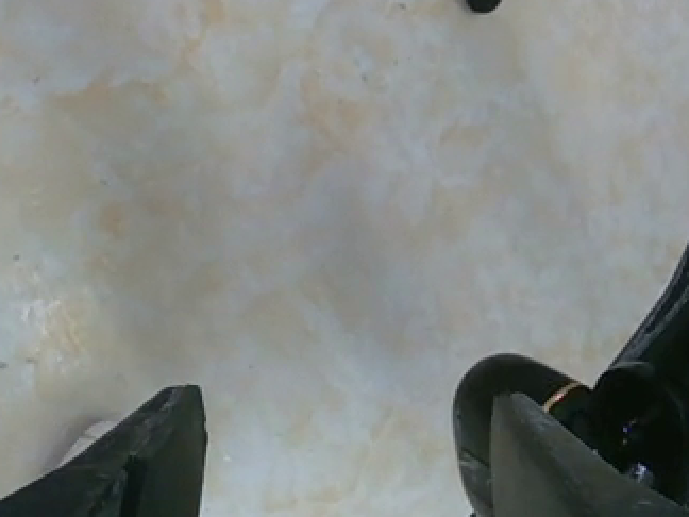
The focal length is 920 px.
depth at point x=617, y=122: 58.6cm
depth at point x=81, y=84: 37.4cm
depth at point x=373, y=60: 47.1cm
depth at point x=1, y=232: 34.5cm
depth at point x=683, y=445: 19.8cm
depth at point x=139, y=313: 37.3cm
